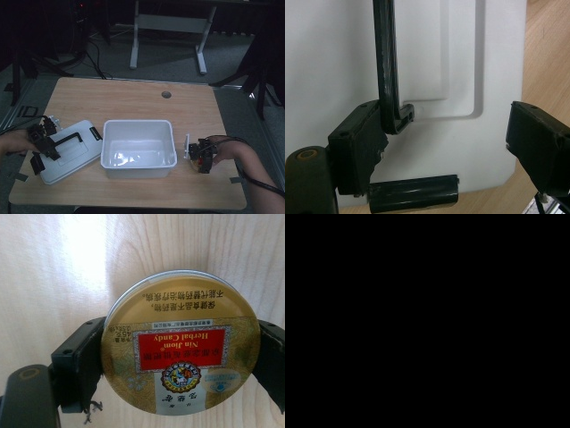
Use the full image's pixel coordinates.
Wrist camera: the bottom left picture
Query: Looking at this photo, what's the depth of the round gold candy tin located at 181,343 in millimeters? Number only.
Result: 78
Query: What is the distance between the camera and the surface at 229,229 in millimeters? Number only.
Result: 101
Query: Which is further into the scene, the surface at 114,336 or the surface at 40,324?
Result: surface at 40,324
